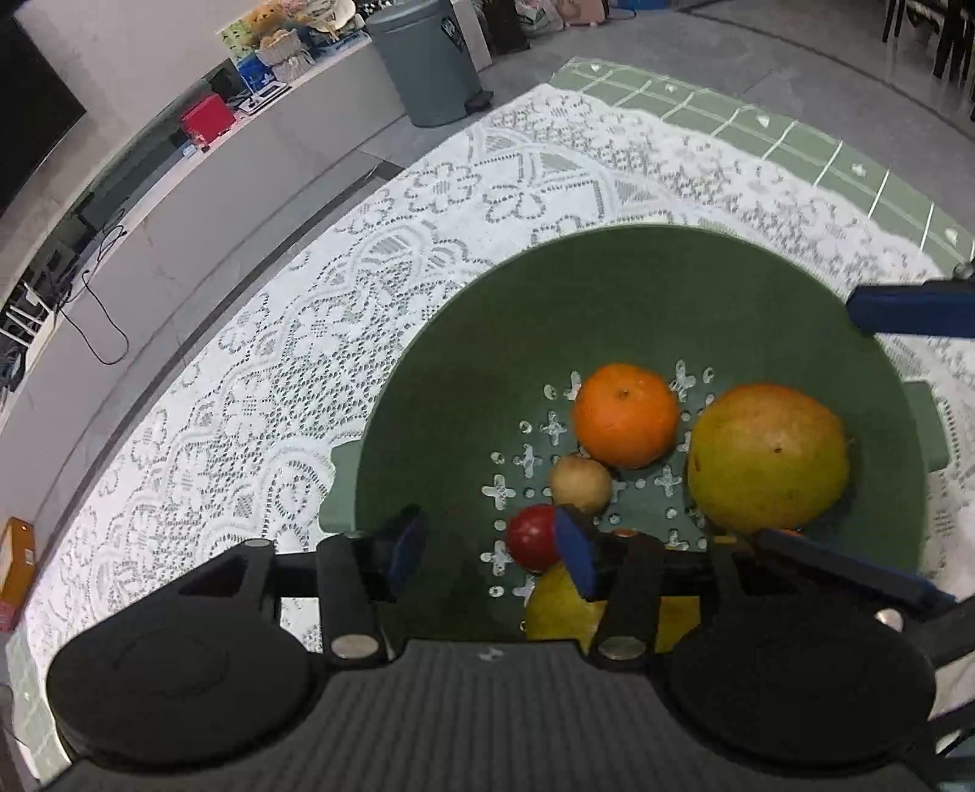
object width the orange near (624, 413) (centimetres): 4.5
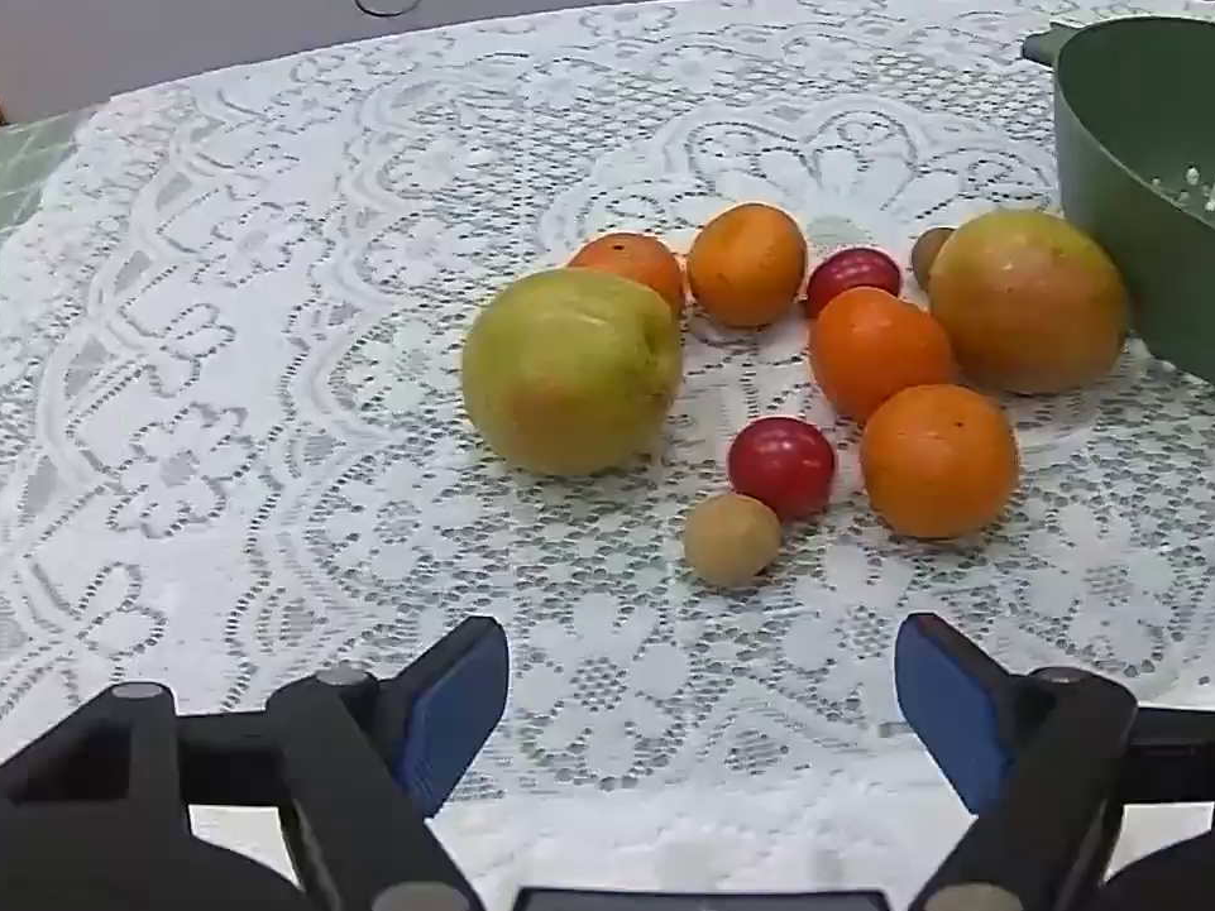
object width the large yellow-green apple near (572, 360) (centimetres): 6.6
